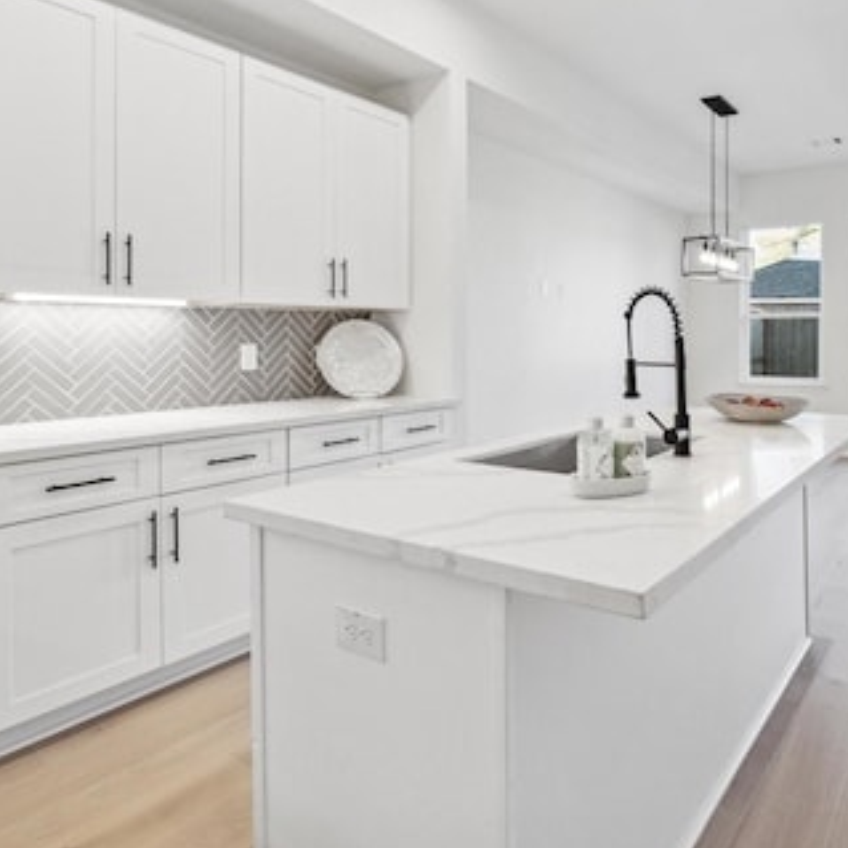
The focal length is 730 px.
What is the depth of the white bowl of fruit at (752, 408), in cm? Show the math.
Endpoints: (709, 403), (804, 409)
Physical span ≈ 34.6 cm
Span in the image = sqrt((804 - 709)^2 + (409 - 403)^2) = 95 px
Depth = focal length * physical span / span in the image = 730 * 34.6 / 95 = 265.9 cm
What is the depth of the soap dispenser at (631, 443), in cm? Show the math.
Endpoints: (628, 415), (629, 477)
Physical span ≈ 13.2 cm
Span in the image = sqrt((629 - 628)^2 + (477 - 415)^2) = 62 px
Depth = focal length * physical span / span in the image = 730 * 13.2 / 62 = 155.4 cm
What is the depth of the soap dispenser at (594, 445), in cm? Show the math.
Endpoints: (594, 417), (593, 481)
Physical span ≈ 13.1 cm
Span in the image = sqrt((594 - 593)^2 + (481 - 417)^2) = 64 px
Depth = focal length * physical span / span in the image = 730 * 13.1 / 64 = 149.4 cm
